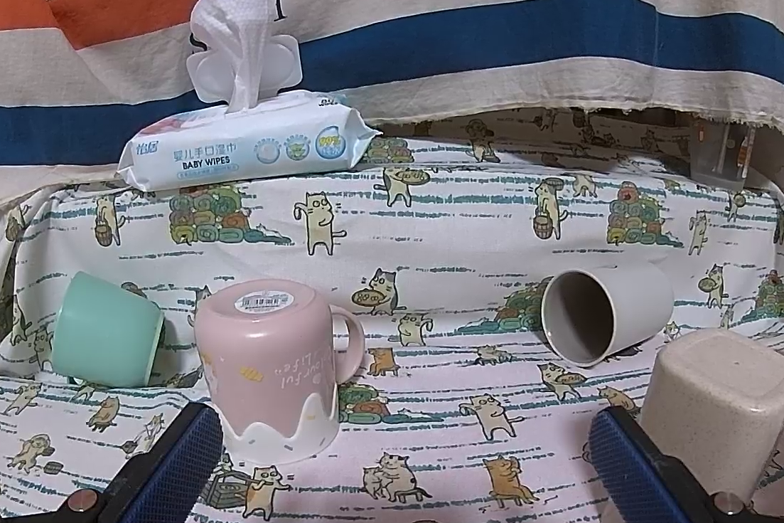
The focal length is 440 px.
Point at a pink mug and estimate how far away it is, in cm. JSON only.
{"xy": [274, 368], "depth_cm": 21.8}
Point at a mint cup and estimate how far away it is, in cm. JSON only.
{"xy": [106, 332], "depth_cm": 28.6}
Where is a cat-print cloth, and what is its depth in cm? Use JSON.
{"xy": [405, 517], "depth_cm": 20.2}
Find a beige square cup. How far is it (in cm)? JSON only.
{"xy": [721, 410], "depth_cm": 12.1}
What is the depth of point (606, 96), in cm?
32.3
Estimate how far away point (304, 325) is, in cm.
22.8
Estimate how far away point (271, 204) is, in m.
0.340
